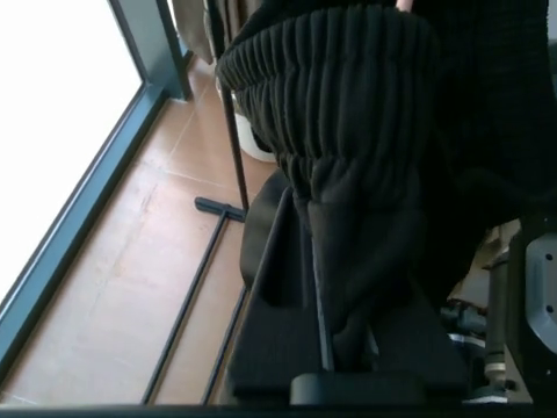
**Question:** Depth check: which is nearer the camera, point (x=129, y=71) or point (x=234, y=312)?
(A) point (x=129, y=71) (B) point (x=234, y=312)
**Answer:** B

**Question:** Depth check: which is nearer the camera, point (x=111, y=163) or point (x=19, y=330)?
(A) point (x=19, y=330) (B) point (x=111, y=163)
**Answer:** A

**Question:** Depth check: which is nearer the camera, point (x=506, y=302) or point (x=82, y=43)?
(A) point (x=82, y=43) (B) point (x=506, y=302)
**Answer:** B

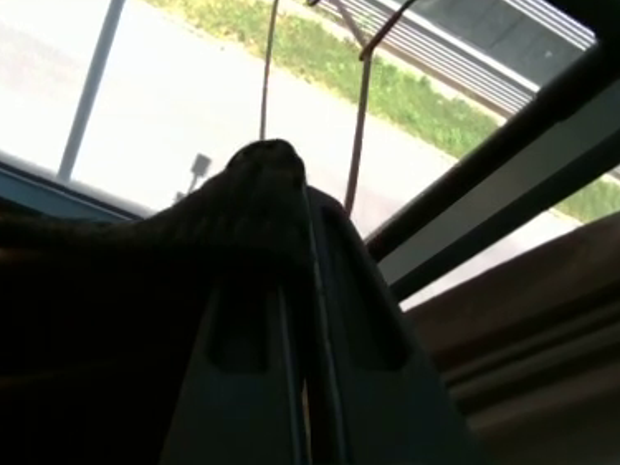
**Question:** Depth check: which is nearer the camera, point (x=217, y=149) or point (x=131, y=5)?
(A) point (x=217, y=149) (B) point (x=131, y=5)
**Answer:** B

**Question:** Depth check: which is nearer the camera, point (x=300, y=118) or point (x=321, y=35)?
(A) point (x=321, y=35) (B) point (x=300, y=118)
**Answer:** A

